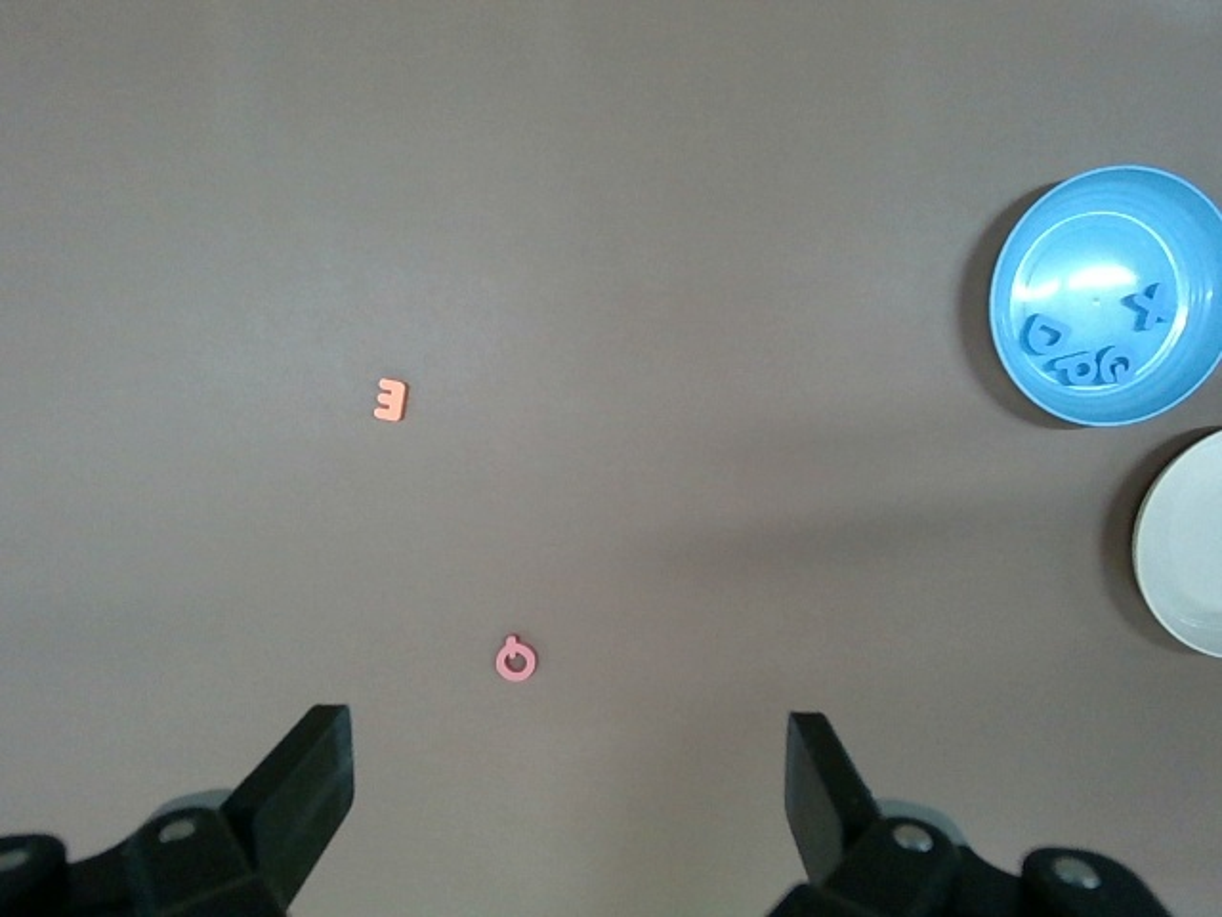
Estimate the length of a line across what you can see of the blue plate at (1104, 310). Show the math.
True span ≈ 19.7 cm
Opposite edges: (1106, 169), (1106, 425)
Apparent span = 425 - 169 = 256 px
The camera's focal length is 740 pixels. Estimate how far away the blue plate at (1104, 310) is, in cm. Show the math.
Depth = focal length * true span / apparent span = 740 * 19.7 / 256 = 56.9 cm
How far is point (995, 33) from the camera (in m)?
0.568
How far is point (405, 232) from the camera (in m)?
0.578
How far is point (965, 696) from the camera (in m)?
0.634
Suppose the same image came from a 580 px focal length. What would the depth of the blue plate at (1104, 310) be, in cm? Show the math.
Depth = focal length * true span / apparent span = 580 * 19.7 / 256 = 44.6 cm
